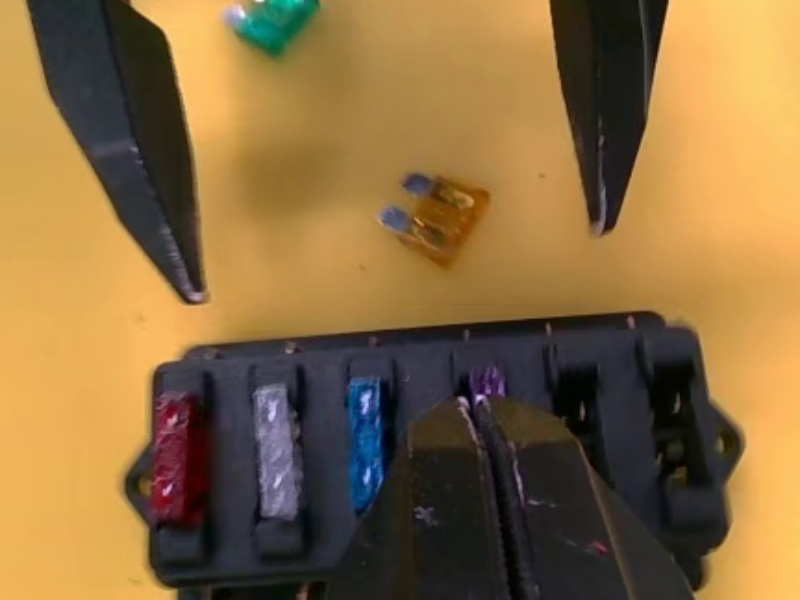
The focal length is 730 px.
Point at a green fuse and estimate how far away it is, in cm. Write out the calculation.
Position in the image: (275, 17)
Edge pixels: (246, 0), (302, 29)
Span in pixels = sqrt((302 - 246)^2 + (29 - 0)^2) = 63 px
Physical span ≈ 1.5 cm
Distance from the camera = focal length * physical span / span in pixels = 730 * 1.5 / 63 = 17.4 cm
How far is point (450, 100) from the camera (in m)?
0.158
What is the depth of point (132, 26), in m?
0.114
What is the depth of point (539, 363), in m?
0.119
